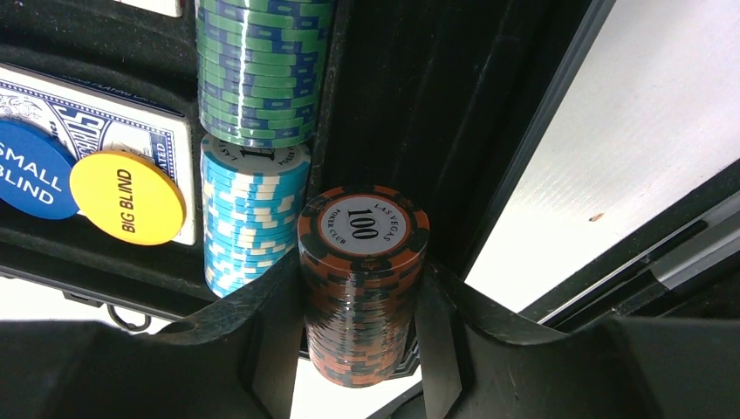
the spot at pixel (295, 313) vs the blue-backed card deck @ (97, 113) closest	the spot at pixel (295, 313)
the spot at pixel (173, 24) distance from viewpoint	0.124 metres
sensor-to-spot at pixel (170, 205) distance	0.162 metres
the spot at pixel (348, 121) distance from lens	0.143 metres
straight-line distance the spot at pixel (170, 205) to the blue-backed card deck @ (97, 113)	0.044 metres
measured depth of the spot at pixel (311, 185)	0.147 metres
